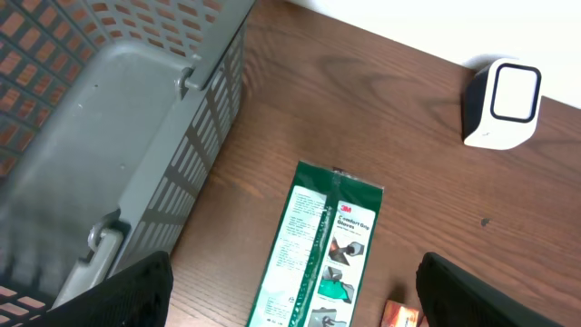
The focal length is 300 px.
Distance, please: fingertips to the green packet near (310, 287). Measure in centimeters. roughly 33.9 centimeters
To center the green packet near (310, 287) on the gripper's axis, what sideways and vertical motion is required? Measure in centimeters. 2.4 centimeters to the right; 25.8 centimeters down
